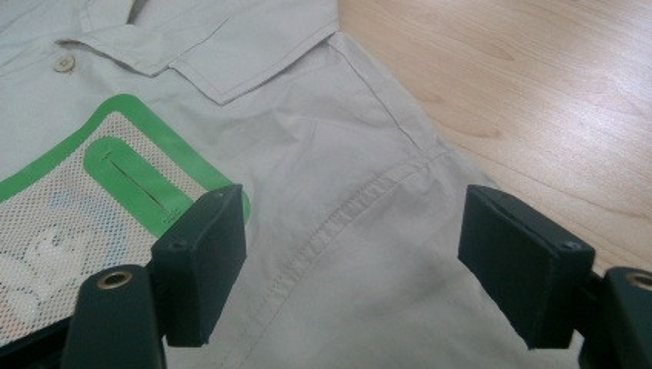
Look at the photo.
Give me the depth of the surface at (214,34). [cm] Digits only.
18.2

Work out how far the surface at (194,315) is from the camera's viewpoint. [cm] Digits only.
6.7

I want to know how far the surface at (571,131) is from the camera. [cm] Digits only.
16.1

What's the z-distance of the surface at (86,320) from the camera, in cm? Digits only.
5.2

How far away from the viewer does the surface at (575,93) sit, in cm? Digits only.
17.6

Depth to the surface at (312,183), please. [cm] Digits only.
14.0

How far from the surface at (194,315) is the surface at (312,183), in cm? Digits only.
8.1

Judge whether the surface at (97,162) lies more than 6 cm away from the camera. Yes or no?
yes

